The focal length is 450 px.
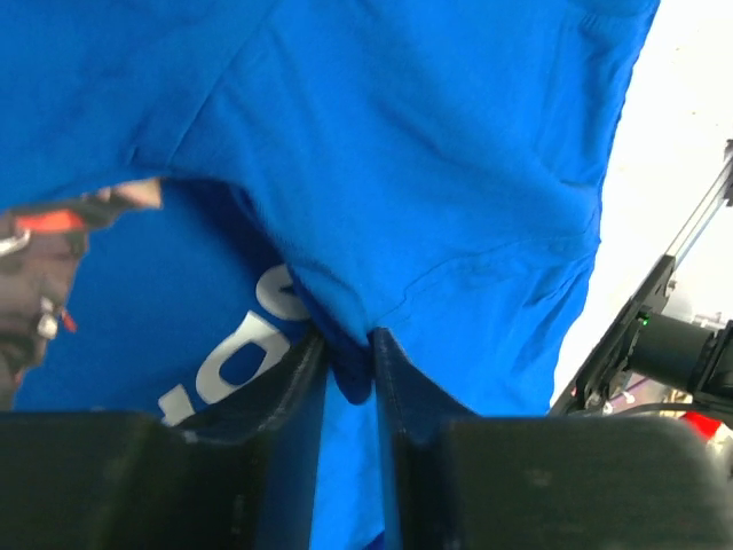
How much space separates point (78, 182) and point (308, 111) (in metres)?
0.057

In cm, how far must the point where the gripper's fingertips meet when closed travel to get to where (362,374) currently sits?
1.3

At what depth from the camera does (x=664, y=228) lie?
42.3 cm

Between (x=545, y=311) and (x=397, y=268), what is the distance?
0.150m

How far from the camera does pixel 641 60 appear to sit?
26.9 cm

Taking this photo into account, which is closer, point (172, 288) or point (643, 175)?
point (172, 288)

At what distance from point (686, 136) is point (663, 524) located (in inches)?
18.11

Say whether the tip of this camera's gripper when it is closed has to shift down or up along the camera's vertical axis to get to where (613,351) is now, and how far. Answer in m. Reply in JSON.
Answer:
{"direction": "down", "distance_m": 0.045}

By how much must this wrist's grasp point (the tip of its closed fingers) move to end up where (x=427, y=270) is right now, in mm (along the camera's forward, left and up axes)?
(22, -28, 22)

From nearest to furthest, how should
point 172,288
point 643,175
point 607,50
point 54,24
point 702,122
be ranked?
point 54,24 < point 172,288 < point 607,50 < point 643,175 < point 702,122

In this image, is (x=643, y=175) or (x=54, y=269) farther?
(x=643, y=175)

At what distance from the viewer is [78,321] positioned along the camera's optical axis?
0.323 feet

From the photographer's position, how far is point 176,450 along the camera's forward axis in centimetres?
3.9

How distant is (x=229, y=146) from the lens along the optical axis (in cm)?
10.3

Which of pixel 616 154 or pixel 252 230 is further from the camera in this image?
pixel 616 154

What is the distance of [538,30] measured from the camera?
0.579ft

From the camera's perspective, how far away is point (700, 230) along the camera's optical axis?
53.0 cm

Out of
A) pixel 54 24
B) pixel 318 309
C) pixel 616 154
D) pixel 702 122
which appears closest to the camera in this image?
pixel 54 24

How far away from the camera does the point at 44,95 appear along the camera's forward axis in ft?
0.269

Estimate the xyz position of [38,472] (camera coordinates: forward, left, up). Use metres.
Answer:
(0.031, 0.023, -0.013)

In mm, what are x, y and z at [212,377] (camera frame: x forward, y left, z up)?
(126, 44, -27)

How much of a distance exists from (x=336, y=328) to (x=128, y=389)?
0.058 meters

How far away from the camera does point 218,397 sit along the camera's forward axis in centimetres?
13.0

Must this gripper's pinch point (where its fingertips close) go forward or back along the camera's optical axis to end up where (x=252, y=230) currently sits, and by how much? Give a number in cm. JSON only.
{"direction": "back", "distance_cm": 2.9}

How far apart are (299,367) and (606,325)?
359mm

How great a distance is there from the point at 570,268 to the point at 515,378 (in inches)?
2.88

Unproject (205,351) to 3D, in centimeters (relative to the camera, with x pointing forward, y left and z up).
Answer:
(12.2, 4.5, -1.9)
